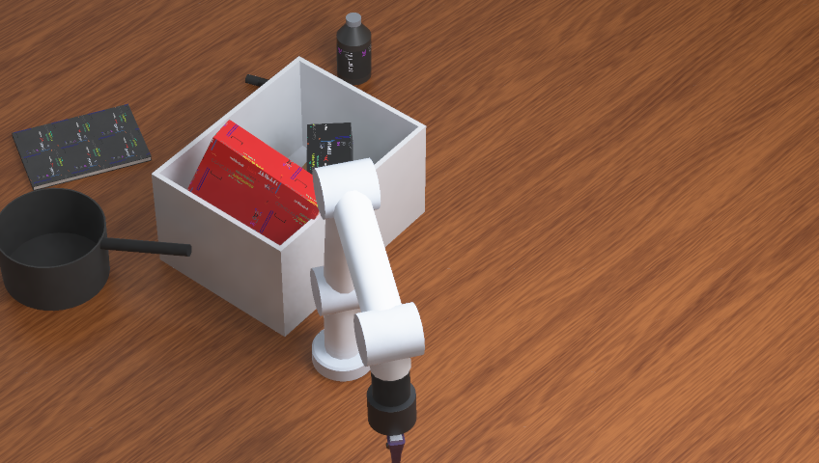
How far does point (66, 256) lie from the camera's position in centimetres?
425.4

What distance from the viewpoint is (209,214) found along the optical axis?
4.051 meters

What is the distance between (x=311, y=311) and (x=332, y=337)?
0.165 m

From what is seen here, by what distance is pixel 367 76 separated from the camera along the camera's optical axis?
4.588m

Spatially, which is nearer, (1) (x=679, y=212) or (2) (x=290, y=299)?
(2) (x=290, y=299)

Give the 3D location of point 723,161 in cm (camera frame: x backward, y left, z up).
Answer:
(-444.4, -60.0, 13.4)

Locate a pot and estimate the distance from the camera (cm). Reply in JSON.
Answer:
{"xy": [61, 249], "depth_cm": 426.6}

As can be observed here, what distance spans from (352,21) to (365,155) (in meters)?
0.305

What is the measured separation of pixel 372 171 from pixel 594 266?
2.291 feet

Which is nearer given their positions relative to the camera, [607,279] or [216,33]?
[607,279]

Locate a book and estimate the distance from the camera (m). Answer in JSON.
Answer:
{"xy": [81, 147], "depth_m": 4.444}

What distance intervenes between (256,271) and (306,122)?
17.77 inches

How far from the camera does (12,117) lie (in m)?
4.516

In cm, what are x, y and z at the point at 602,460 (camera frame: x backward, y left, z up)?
(-393.8, -32.6, -38.8)

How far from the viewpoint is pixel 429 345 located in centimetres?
411.4

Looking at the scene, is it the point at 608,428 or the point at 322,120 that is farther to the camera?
the point at 322,120

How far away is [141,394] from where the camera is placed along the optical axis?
4033 millimetres

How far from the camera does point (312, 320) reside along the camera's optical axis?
4154 mm

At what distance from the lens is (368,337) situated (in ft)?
11.603
